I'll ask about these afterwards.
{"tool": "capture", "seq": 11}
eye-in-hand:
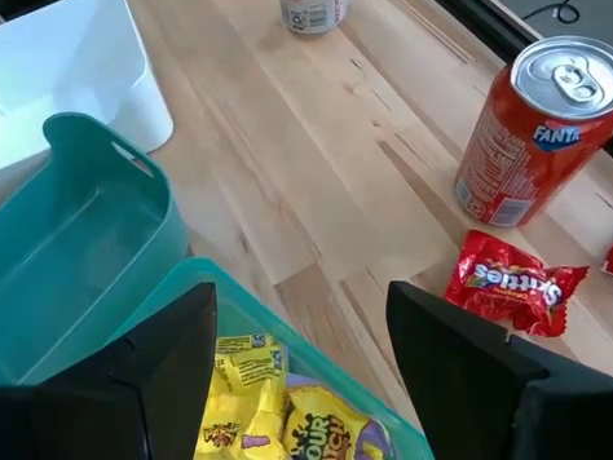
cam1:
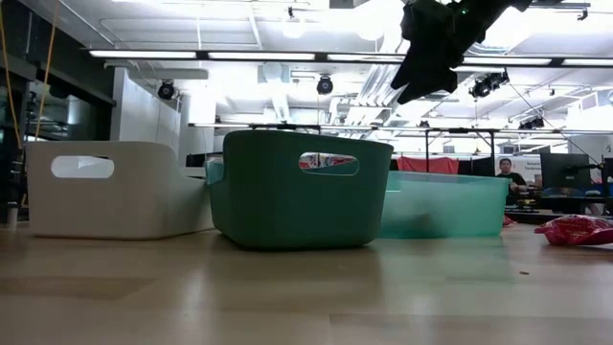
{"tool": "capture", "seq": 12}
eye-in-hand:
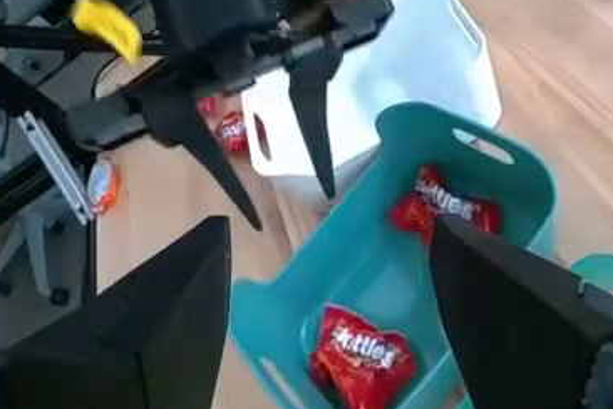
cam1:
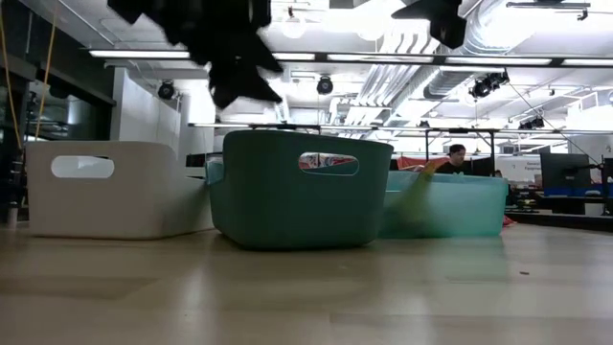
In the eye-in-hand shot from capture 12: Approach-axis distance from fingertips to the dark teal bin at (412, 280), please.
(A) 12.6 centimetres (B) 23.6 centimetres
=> B
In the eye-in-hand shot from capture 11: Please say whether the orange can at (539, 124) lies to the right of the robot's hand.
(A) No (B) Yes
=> B
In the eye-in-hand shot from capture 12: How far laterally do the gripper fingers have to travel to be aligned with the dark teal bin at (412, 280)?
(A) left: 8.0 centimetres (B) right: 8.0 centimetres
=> B
